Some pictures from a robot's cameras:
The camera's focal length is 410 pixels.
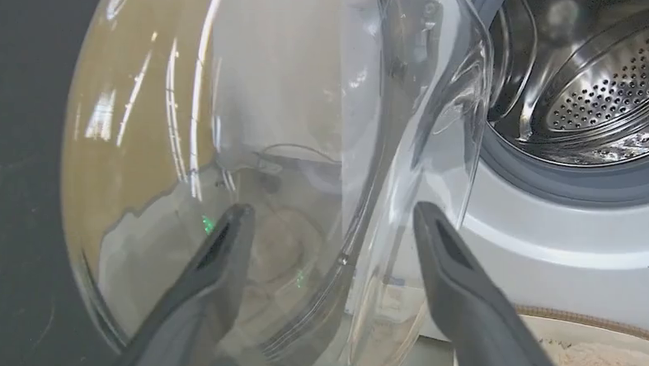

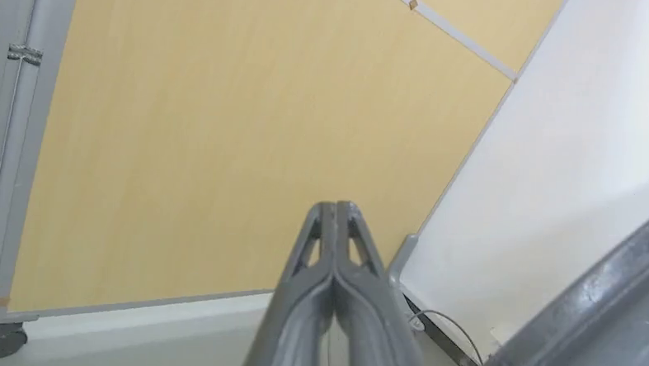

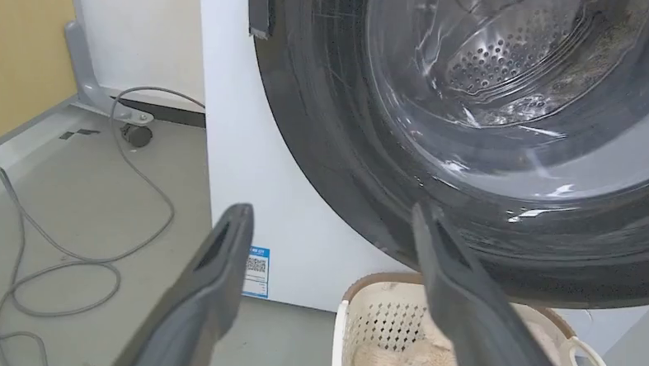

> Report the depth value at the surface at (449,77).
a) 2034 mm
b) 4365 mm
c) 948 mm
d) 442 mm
d) 442 mm
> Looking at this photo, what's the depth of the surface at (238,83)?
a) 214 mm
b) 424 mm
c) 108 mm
b) 424 mm
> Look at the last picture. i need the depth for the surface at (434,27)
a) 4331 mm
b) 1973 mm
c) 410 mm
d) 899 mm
c) 410 mm
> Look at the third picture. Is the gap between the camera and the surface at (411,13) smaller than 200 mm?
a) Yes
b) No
b) No
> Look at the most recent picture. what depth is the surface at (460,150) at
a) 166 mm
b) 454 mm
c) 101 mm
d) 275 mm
b) 454 mm
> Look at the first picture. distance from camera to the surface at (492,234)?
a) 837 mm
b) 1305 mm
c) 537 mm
c) 537 mm
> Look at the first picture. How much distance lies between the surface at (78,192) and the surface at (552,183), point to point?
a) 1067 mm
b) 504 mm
b) 504 mm
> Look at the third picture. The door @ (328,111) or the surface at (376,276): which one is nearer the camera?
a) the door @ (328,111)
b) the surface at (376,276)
a) the door @ (328,111)
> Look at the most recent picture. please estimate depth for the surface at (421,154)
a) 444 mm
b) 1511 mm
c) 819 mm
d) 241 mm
a) 444 mm
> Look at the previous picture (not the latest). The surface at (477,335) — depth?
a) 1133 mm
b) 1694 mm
a) 1133 mm
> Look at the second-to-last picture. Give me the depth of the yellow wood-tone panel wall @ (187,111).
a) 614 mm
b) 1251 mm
a) 614 mm
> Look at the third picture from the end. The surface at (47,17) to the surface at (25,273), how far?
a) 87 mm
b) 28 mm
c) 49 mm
a) 87 mm
